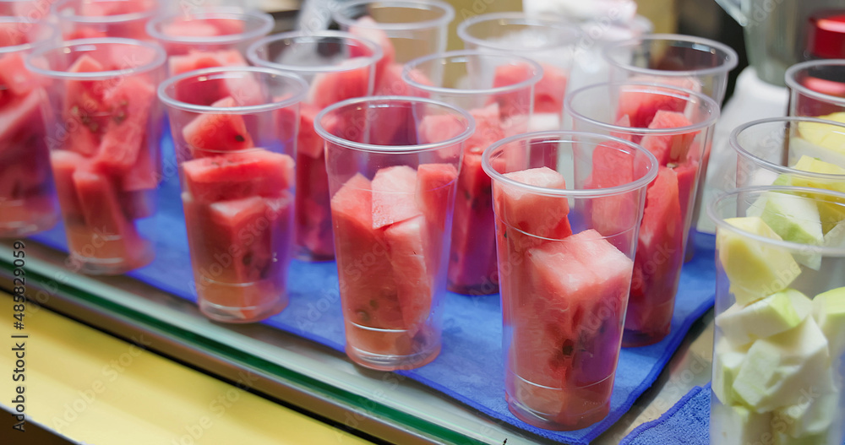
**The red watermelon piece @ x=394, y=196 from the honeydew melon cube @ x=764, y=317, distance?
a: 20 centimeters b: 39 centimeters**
a

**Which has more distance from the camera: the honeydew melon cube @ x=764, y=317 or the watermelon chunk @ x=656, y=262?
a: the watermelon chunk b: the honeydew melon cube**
a

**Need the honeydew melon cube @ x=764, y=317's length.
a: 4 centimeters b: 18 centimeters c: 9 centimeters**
a

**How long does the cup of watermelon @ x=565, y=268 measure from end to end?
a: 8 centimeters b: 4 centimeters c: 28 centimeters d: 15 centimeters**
d

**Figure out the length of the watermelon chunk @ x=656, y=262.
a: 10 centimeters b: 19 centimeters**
a

